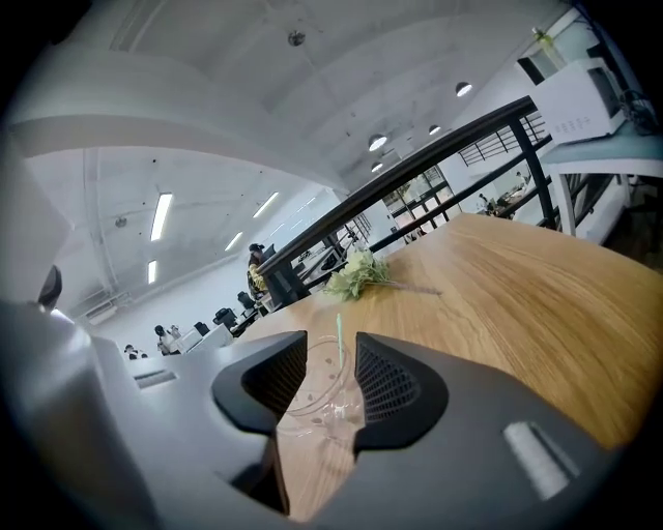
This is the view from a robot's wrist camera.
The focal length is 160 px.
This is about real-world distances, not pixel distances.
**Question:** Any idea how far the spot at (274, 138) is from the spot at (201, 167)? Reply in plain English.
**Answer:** The distance is about 1.91m.

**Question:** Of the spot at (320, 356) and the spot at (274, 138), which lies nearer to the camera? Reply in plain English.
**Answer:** the spot at (320, 356)

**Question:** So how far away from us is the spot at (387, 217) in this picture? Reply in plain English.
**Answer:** That's 7.06m.

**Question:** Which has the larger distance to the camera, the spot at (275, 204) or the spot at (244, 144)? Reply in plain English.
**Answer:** The more distant is the spot at (275, 204).

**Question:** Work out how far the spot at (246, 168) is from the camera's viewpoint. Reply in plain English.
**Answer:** It's 3.45m away.

